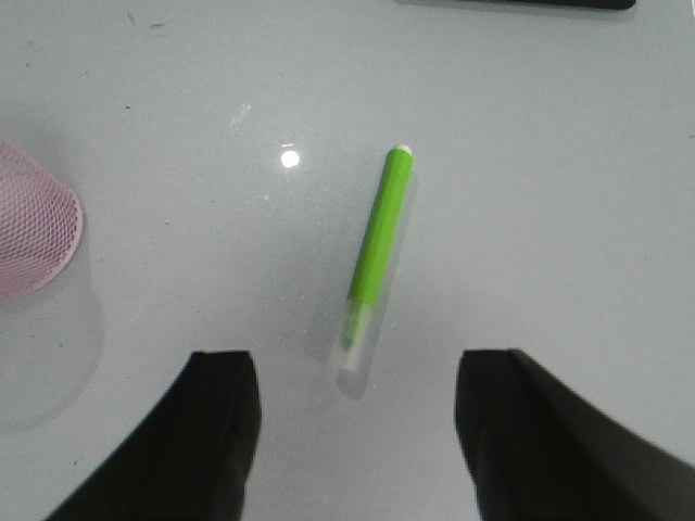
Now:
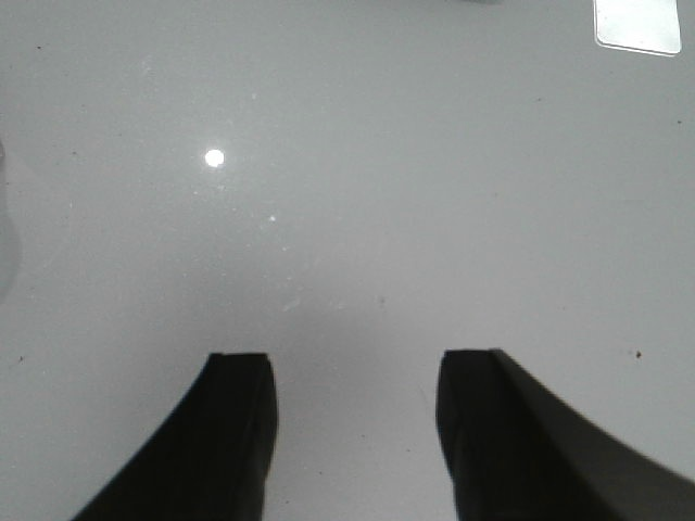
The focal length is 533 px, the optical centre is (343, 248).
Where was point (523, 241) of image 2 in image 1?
[685, 311]
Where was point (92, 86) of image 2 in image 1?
[181, 142]
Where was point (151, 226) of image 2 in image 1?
[247, 299]
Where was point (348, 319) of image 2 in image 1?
hidden
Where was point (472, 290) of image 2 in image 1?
[623, 375]
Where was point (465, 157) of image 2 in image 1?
[604, 206]
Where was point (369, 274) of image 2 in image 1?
hidden
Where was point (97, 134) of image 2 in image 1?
[187, 196]
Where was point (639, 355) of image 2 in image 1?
out of view
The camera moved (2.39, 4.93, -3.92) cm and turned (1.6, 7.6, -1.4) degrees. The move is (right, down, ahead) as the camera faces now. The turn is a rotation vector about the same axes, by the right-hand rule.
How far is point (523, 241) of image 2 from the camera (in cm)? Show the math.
Same point in image 1: (685, 311)
Lens distortion: small
With the camera's turn undone = (685, 311) rotated by (-1.6, -7.6, 1.4) degrees = (592, 328)
Parallax in y = 328 - 241 = 87 px
Pixels from centre = 328 - 248 = 80 px
Depth = (focal length * move down - pixels from centre * move ahead) / parallax = (533 * 4.93 - 80 * (-3.92)) / 87 = (2627.69 - (-313.6)) / 87 = 2941.29 / 87 = 33.8 cm
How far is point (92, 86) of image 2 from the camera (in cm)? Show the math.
Same point in image 1: (181, 142)
Lens distortion: small
With the camera's turn undone = (181, 142) rotated by (-1.6, -7.6, 1.4) degrees = (104, 147)
Parallax in y = 147 - 86 = 61 px
Pixels from centre = 147 - 248 = -101 px
Depth = (focal length * move down - pixels from centre * move ahead) / parallax = (533 * 4.93 - (-101) * (-3.92)) / 61 = (2627.69 - 395.92) / 61 = 2231.77 / 61 = 36.6 cm
